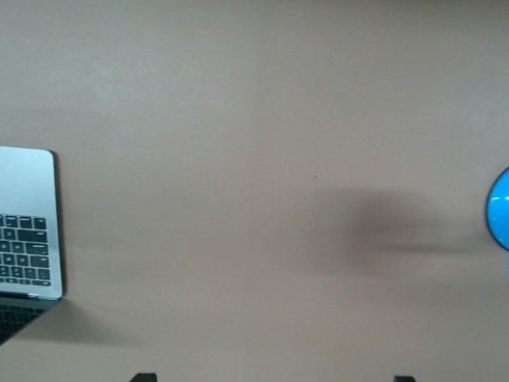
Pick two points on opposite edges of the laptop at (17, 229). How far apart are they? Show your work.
Actual size ≈ 23.9 cm
Opposite edges: (17, 147), (17, 331)
Size in the image = 331 - 147 = 184 px
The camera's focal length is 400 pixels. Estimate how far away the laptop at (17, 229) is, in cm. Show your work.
Depth = focal length · actual size / size in the image = 400 · 23.9 / 184 = 52.0 cm
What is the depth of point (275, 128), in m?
0.528
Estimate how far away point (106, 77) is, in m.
0.512
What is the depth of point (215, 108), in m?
0.522
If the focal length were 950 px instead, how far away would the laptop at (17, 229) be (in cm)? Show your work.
Depth = focal length · actual size / size in the image = 950 · 23.9 / 184 = 123.4 cm
